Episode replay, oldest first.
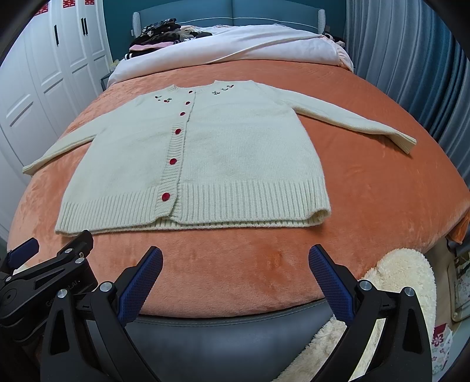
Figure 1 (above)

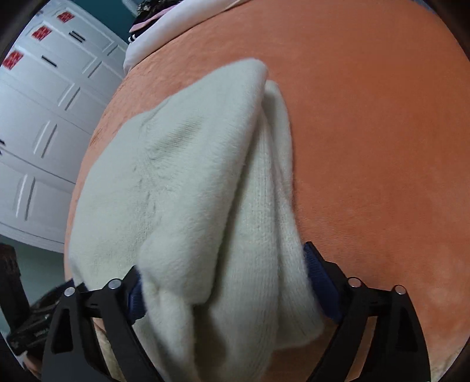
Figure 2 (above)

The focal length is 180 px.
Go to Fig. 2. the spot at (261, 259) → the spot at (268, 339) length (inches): 1.7
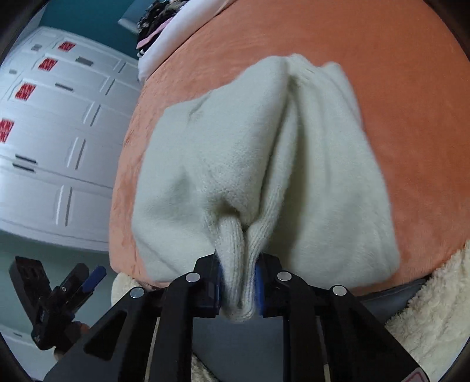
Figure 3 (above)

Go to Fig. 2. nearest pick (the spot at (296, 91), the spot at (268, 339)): spot at (268, 339)
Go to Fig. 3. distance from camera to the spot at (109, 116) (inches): 45.4
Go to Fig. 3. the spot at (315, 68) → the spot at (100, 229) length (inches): 54.0
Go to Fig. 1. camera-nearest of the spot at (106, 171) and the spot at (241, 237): spot at (241, 237)
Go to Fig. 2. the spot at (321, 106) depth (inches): 5.0
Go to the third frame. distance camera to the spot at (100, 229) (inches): 38.8
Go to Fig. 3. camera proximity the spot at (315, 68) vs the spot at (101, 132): spot at (315, 68)
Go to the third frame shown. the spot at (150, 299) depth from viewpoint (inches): 2.5
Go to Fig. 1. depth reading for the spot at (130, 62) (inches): 27.0
